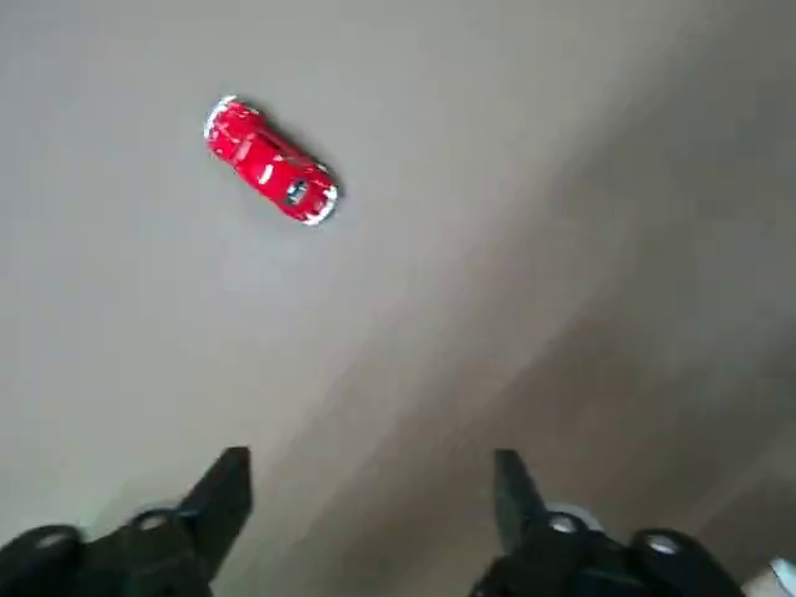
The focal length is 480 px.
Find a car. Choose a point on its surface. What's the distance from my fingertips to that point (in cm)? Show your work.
Where the fingertips would meet: at (374, 462), depth ~ 15.6 cm
Car: at (270, 161), depth ~ 36.6 cm
Ahead = object depth - fingertip depth = 36.6 - 15.6 = 21.0 cm
Right of the fingertips ~ -9.0 cm
Down from the fingertips ~ -16.1 cm
Distance = sqrt(ahead**2 + right**2 + down**2) = sqrt(21.0**2 + (-9.0)**2 + (-16.1)**2) = 28.0 cm
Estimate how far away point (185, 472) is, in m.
0.488
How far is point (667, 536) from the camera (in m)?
0.094
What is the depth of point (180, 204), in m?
0.406
